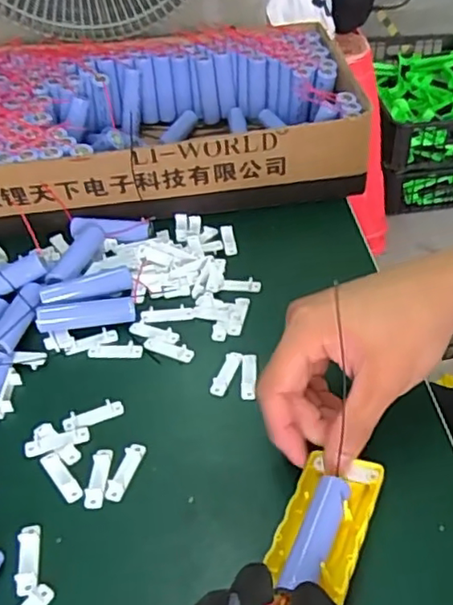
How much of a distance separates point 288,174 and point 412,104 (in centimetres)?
135.2

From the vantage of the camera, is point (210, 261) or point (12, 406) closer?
point (12, 406)

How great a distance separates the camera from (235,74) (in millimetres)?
622

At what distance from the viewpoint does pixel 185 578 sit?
1.035 ft

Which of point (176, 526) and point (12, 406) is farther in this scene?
point (12, 406)

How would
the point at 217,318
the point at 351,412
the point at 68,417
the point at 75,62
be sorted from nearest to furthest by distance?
the point at 351,412
the point at 68,417
the point at 217,318
the point at 75,62

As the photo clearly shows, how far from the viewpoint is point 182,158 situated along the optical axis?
0.503 metres

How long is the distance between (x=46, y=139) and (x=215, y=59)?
7.84 inches

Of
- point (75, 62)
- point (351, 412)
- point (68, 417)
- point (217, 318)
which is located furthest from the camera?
point (75, 62)

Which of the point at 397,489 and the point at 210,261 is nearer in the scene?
the point at 397,489

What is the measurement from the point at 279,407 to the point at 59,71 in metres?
0.431

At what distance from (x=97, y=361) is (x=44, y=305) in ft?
0.178

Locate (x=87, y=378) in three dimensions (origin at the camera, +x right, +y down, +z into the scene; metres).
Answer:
(-0.090, 0.052, 0.419)

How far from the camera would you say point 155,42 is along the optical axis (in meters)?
0.650

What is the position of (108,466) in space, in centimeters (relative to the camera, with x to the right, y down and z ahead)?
(-6.7, 9.6, 36.4)

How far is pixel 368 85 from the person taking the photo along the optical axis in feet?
4.515

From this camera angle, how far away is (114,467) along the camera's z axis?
36.3cm

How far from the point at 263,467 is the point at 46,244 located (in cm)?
27.5

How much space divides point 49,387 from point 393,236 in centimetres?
139.2

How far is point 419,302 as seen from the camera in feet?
1.062

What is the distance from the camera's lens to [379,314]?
0.322 metres

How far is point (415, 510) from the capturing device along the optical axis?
1.078 feet

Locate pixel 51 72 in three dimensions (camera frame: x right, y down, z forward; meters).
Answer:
(-0.161, -0.213, 0.606)
